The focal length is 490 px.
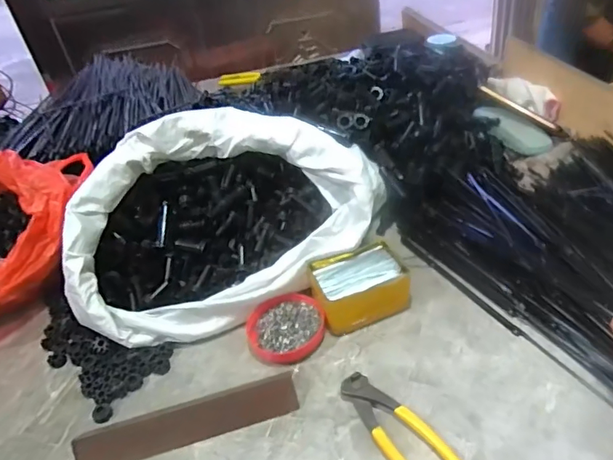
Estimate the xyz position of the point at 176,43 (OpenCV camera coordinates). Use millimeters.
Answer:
(-541, -792, 2117)

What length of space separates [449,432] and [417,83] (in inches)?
23.14

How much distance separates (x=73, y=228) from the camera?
1.974 feet

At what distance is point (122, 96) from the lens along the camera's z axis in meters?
1.088

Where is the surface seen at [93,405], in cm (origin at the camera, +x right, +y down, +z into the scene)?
(-23.2, 19.3, 56.5)

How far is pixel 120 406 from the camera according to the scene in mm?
561

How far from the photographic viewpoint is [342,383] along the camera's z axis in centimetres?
51.3

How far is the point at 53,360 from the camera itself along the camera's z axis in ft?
2.032

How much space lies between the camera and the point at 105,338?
0.612 meters

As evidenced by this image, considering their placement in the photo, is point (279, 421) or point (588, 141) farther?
point (588, 141)

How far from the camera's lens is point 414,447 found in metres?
0.457

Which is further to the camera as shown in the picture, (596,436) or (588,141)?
(588,141)

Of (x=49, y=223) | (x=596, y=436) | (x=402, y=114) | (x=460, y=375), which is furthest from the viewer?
(x=402, y=114)

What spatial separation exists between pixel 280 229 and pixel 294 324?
0.123m

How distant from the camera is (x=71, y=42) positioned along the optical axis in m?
1.888

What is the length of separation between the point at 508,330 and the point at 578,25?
139.7 centimetres

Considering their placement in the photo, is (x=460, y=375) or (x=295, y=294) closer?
(x=460, y=375)

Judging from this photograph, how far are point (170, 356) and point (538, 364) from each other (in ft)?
1.385

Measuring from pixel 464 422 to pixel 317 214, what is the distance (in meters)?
0.297

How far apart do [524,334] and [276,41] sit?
1.935m

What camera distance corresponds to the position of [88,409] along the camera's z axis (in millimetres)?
562

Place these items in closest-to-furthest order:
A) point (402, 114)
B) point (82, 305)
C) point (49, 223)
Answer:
point (82, 305), point (49, 223), point (402, 114)

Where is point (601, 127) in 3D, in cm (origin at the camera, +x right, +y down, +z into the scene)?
(45.3, -15.7, 70.0)
